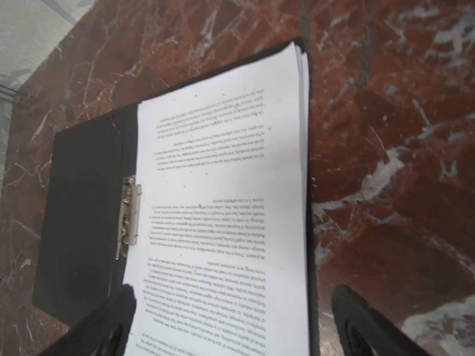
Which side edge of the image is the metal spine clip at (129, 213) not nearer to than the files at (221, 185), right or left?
right
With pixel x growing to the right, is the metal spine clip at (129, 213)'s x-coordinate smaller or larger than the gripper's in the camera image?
smaller
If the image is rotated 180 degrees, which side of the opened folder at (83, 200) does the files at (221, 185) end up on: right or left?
left
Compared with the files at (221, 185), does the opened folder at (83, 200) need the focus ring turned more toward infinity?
yes
